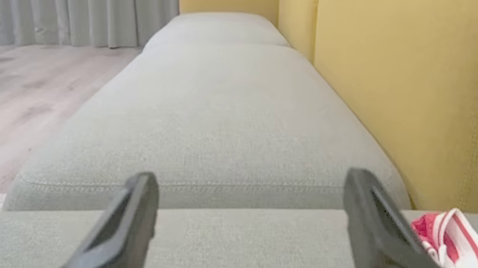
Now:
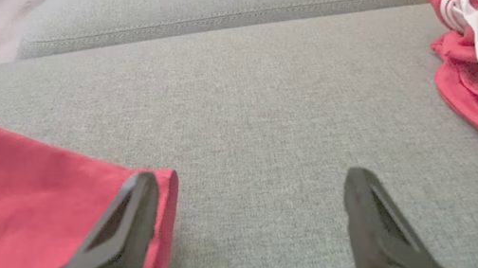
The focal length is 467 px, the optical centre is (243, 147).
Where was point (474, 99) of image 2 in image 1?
out of view
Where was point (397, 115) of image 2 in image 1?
out of view
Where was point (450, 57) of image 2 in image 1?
out of view
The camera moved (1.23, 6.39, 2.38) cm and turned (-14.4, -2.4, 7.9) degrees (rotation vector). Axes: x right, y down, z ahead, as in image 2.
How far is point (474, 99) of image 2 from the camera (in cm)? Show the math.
In image 1: out of view, so can't triangulate
Depth by eye: about 25.8 cm
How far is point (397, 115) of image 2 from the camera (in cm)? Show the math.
In image 1: out of view, so can't triangulate
Depth by eye: about 26.5 cm
